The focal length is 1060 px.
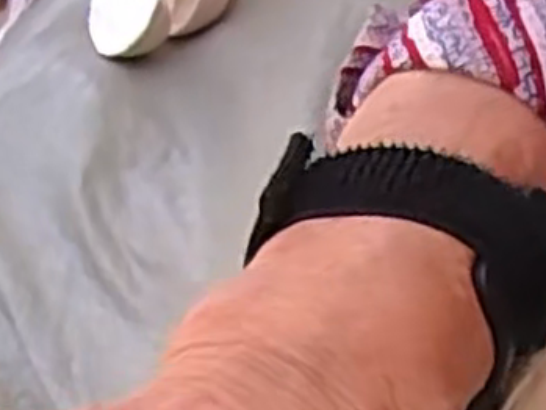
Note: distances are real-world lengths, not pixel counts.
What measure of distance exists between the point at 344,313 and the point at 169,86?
1.875ft

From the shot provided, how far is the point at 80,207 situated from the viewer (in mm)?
658

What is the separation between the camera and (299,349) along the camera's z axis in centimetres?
19.0

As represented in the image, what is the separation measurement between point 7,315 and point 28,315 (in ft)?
0.043

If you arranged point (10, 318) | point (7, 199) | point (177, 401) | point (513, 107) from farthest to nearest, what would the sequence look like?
point (7, 199)
point (10, 318)
point (513, 107)
point (177, 401)

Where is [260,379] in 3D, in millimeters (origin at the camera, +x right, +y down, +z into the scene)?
(-2, 31, 187)

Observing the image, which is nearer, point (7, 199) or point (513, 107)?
point (513, 107)

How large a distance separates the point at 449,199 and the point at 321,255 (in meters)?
0.027

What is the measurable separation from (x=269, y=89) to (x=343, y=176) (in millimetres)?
492

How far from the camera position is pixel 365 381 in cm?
18.9

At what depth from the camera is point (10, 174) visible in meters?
0.691

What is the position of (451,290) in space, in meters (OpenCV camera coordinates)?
(0.032, 0.016, 0.202)

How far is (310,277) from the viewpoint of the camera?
205 mm

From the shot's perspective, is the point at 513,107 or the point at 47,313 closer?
the point at 513,107

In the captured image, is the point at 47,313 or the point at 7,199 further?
the point at 7,199

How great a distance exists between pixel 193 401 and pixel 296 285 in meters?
0.034

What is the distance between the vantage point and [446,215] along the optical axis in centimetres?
21.1

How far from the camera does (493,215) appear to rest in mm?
216

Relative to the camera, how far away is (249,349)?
194 millimetres

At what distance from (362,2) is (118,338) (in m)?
0.274

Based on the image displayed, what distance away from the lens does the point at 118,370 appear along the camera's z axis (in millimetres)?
581

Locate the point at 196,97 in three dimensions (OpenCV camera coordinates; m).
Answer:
(-0.053, -0.074, 0.731)

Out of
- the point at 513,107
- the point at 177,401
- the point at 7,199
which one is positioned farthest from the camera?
the point at 7,199
